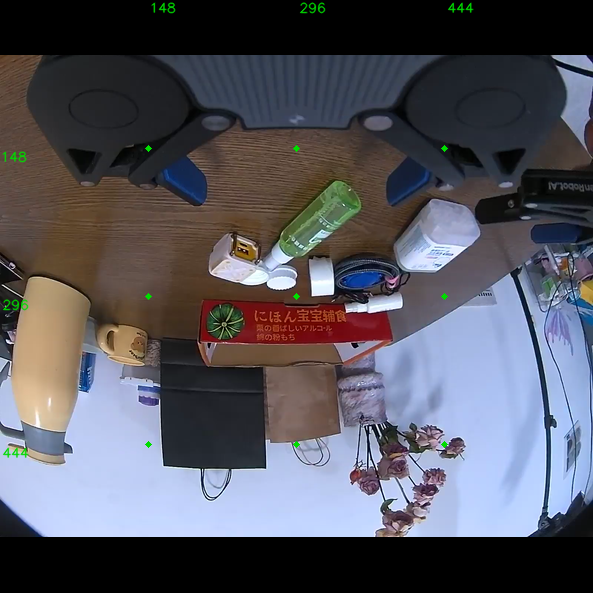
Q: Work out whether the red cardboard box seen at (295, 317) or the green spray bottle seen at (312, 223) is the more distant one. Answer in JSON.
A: {"value": "red cardboard box"}
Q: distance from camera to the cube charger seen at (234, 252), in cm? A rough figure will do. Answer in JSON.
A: {"value_cm": 27}
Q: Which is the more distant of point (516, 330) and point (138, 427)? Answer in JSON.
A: {"value": "point (516, 330)"}
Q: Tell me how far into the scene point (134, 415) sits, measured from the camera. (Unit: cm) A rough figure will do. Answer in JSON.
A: {"value_cm": 60}
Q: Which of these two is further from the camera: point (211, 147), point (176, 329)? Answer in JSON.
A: {"value": "point (176, 329)"}
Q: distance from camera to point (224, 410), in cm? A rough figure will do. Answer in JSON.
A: {"value_cm": 58}
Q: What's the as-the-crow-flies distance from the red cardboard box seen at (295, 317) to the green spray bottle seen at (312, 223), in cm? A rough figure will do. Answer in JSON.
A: {"value_cm": 24}
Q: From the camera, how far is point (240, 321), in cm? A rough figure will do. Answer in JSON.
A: {"value_cm": 42}
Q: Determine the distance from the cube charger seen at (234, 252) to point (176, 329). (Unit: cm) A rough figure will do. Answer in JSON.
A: {"value_cm": 39}
